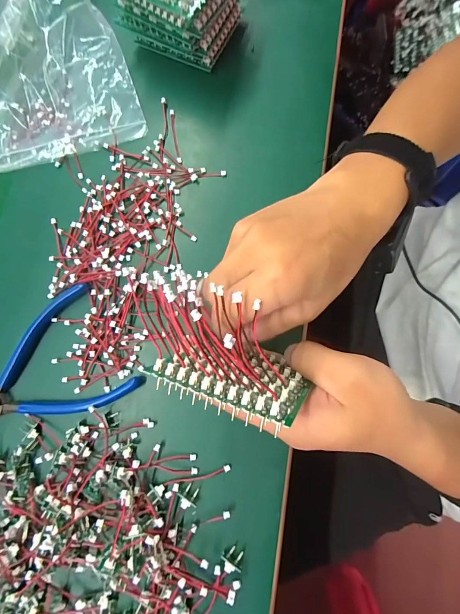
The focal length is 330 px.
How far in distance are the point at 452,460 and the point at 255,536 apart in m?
0.15

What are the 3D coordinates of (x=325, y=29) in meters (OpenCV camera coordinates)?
(0.102, -0.297, 0.321)

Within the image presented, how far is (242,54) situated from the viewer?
1.042 ft

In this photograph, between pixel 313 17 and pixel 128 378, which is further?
pixel 313 17

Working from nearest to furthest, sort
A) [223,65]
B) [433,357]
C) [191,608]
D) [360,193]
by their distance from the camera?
[360,193] < [191,608] < [223,65] < [433,357]

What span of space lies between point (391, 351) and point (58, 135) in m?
0.42

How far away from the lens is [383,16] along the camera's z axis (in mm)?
641

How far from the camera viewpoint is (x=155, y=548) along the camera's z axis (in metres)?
0.26

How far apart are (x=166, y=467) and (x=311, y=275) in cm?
19.6

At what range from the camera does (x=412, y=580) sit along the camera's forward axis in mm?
1020

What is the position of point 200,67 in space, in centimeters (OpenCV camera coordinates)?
(-3.0, -24.2, 31.2)

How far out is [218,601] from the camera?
264mm

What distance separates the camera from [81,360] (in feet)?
0.95

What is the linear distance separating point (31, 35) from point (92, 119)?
0.13m

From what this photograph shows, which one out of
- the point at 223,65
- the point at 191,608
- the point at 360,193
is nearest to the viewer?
the point at 360,193

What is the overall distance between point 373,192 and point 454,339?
0.811 ft

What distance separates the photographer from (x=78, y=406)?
0.925ft

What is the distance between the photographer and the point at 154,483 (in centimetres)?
27.4

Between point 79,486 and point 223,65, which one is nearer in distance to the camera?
point 79,486

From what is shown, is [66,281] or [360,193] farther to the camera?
[66,281]

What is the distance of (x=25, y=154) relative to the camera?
1.047ft

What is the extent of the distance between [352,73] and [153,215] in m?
0.66

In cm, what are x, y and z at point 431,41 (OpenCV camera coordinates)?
(39.1, -51.6, 57.9)
